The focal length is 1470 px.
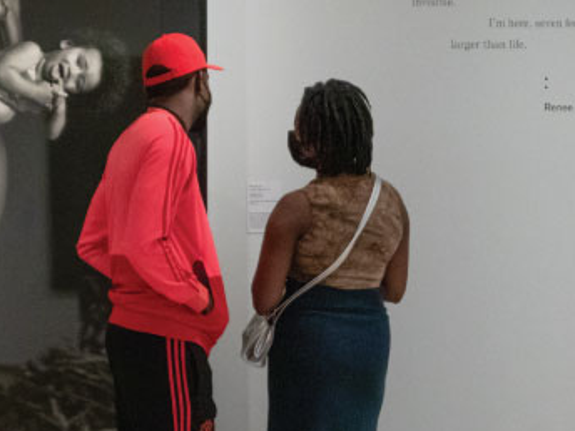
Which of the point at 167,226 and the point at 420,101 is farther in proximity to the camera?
the point at 420,101

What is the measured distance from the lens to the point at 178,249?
397cm

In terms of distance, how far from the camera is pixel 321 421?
14.0 ft

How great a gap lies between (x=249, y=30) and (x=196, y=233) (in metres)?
1.03

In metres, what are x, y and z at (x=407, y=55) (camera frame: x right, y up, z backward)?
(0.39, 0.52, -4.87)

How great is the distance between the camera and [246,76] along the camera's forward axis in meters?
4.81

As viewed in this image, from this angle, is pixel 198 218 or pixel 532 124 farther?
pixel 532 124

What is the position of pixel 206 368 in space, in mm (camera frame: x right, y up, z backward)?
(-223, -422, -4049)

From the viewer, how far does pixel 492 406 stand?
4.90 metres

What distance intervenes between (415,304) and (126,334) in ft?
4.02

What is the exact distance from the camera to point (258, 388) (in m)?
4.78

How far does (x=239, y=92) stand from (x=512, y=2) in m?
0.94

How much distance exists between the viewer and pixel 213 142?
479cm

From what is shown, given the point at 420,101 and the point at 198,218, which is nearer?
the point at 198,218

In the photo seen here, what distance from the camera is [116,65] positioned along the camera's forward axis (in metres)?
4.73

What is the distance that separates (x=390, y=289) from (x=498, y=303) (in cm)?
60

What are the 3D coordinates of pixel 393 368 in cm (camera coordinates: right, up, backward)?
(34, -50, -486)

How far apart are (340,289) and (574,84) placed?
1.21 m

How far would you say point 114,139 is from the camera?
4.74 m

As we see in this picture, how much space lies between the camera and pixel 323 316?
427cm

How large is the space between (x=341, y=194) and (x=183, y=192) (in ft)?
1.64
